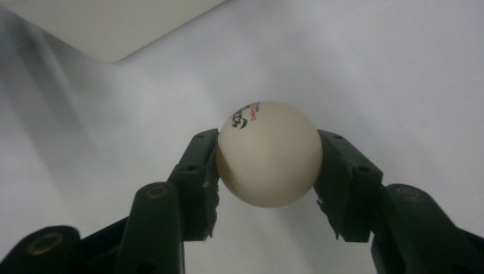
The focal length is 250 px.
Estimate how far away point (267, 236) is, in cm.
19.0
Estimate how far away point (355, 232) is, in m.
0.069
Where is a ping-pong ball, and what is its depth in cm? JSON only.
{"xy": [269, 146], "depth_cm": 6.9}
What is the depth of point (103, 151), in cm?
19.4
